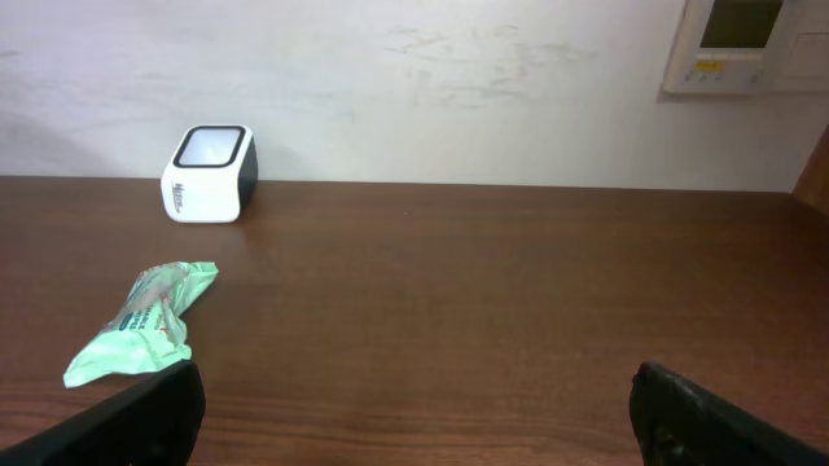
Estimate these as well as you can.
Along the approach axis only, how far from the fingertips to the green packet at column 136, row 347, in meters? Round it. roughly 0.16 m
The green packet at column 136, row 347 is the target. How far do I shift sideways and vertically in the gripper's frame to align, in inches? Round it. left: 8 in, down: 5 in
